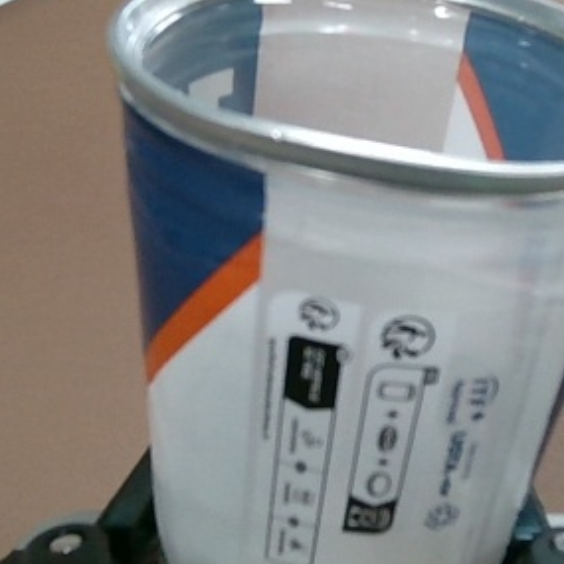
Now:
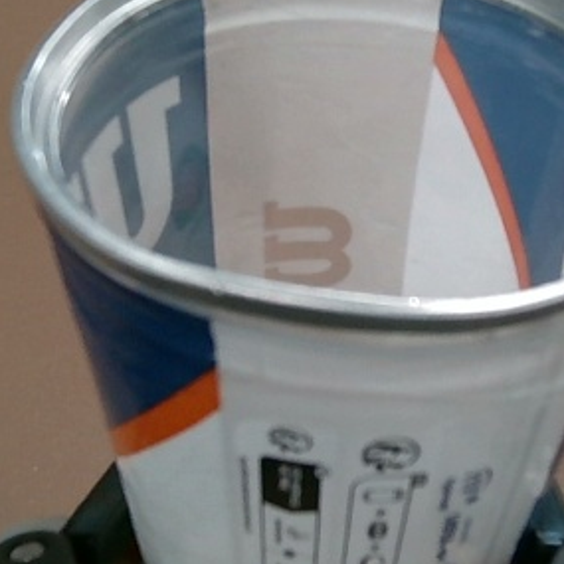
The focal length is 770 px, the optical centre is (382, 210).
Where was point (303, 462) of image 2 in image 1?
moved
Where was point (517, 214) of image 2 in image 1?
hidden
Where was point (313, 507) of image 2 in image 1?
moved
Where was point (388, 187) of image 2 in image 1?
hidden
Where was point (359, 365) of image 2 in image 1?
moved
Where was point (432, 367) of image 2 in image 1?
moved
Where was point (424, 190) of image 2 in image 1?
hidden
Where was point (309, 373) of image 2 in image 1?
moved
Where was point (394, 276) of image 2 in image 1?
hidden
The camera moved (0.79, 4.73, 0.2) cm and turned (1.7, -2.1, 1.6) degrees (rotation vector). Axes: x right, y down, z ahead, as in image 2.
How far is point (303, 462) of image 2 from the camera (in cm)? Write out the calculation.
Match in image 1: it moved, so can't triangulate
Depth by eye ≈ 8.6 cm
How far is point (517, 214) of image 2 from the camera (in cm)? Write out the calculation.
Match in image 1: hidden, so can't triangulate
Depth by eye ≈ 14.0 cm
